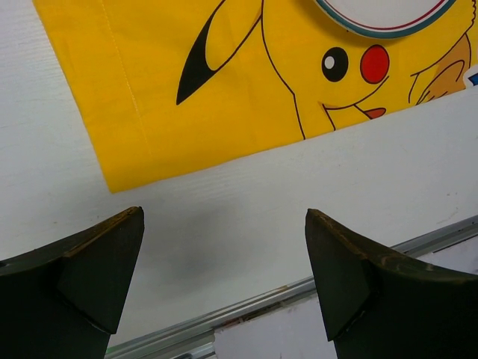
What depth does the camera see the yellow cloth at <276, 93> at, in cm? Round it.
=> 26 cm.
With 35 cm more along my pointing direction, would I still be short of the plate at <382, 19>? (Y/N)
=> N.
If the gripper were to line up with the plate at <382, 19>, would it shift left or right?
=> Right.
